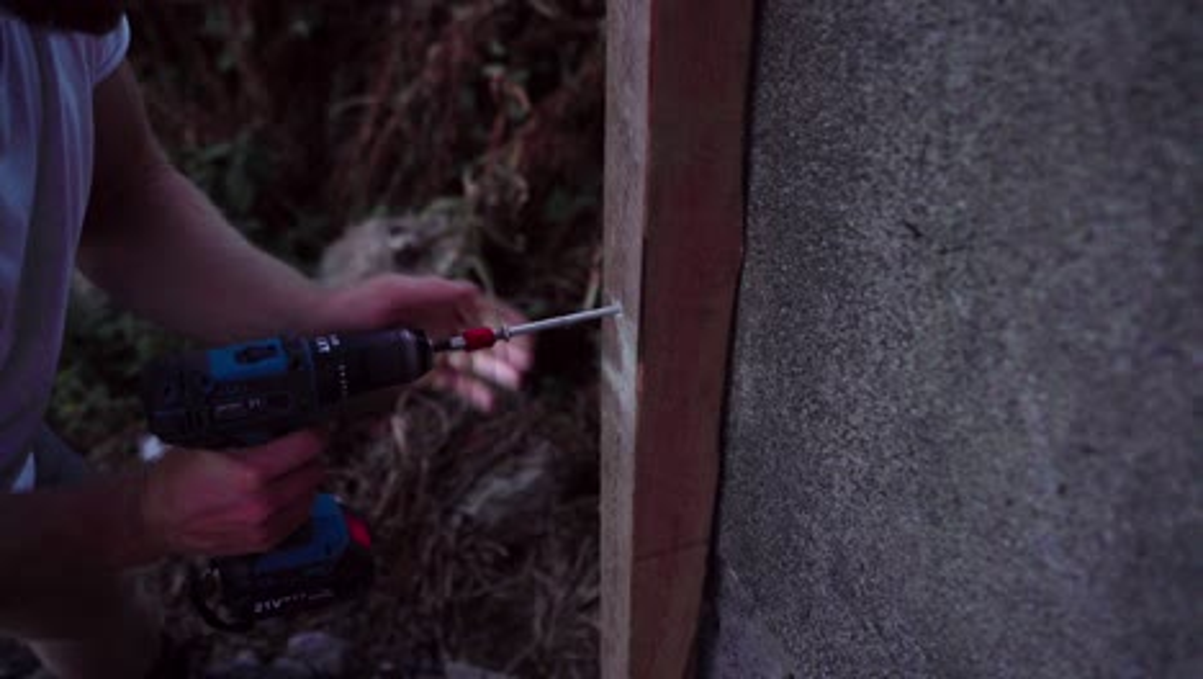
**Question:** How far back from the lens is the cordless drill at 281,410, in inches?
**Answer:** 37.8 inches

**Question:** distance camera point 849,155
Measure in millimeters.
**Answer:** 823 millimeters

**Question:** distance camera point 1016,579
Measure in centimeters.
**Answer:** 77.2 centimeters

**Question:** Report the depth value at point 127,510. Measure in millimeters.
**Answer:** 1017 millimeters

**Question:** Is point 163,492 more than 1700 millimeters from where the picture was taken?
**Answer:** no

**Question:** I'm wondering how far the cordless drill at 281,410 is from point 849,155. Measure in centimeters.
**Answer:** 41.7 centimeters

